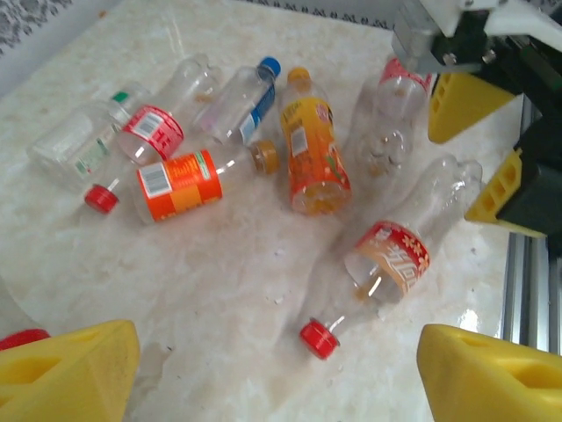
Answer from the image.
Input: Seen from the camera, would moving leftward make the gripper's sideways miss of the pink-labelled bottle seen at column 371, row 276 worse?
1) yes 2) no
Output: 1
Input: In pixel coordinates with the origin at the top-left and y increasing downward, which has the smaller y value: the pink-labelled bottle seen at column 371, row 276 or the red cap seen at column 320, row 342?
1) the red cap 2) the pink-labelled bottle
Output: 2
Input: If a banner gradually covered the image from the top down, which of the pink-labelled bottle seen at column 371, row 276 or the red cap seen at column 320, row 342 would be hidden first?
1) the pink-labelled bottle 2) the red cap
Output: 1
